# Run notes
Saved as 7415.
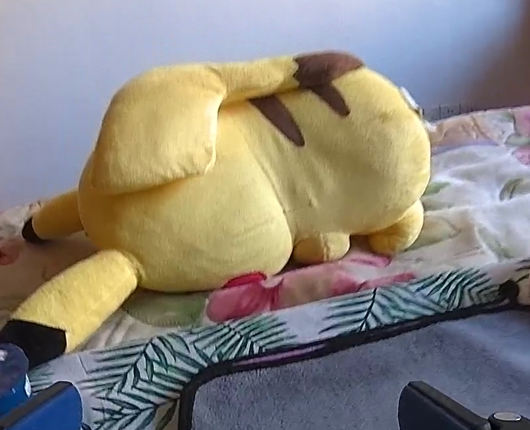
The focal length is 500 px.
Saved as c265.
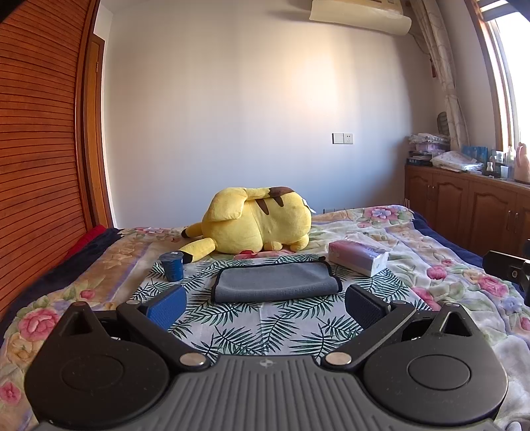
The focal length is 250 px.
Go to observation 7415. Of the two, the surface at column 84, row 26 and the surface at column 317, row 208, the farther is the surface at column 84, row 26.
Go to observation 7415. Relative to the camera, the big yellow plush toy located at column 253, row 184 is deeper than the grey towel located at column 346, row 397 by 6.6 inches.
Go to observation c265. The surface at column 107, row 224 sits 66.5 inches from the camera.
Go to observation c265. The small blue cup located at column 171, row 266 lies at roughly 23.5 inches from the camera.
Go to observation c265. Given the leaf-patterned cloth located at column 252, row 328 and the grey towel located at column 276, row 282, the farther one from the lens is the grey towel.
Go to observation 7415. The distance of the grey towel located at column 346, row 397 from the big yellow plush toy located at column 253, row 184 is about 9.2 inches.
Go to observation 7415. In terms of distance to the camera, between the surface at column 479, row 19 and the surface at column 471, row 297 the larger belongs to the surface at column 479, row 19.
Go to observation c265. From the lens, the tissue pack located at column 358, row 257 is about 23.9 inches away.
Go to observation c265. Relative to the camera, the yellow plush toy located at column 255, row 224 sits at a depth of 32.5 inches.
